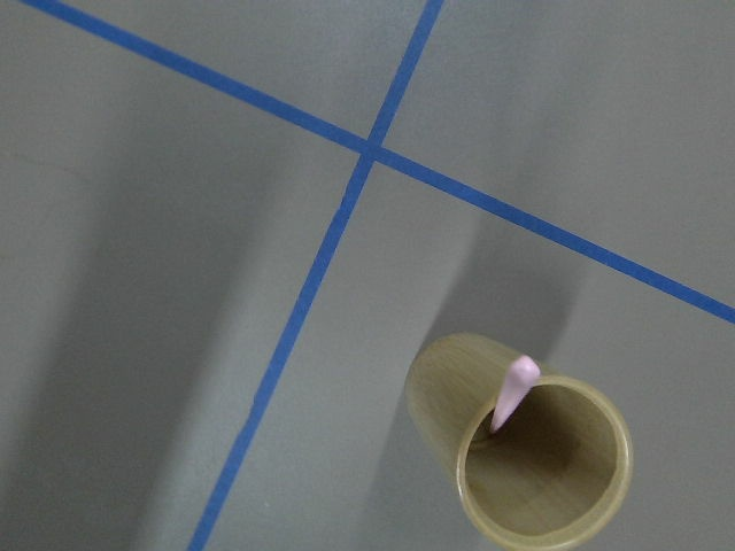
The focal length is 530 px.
The surface at (714,229) and the surface at (149,243): distance?
1) 388 millimeters
2) 784 millimeters
Answer: 1) 388 millimeters
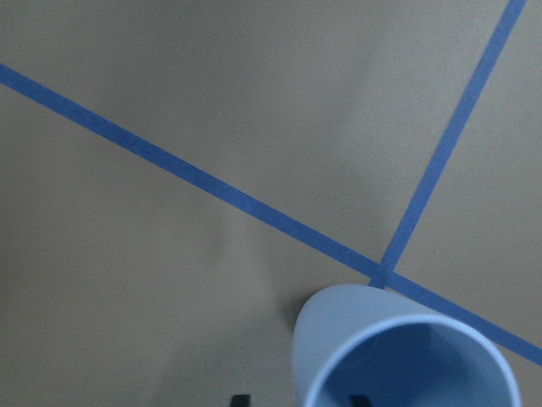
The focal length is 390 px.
The surface at (531,32) and the surface at (411,75): distance?
1) 363 millimeters
2) 174 millimeters
3) 83 millimeters
Answer: 3) 83 millimeters
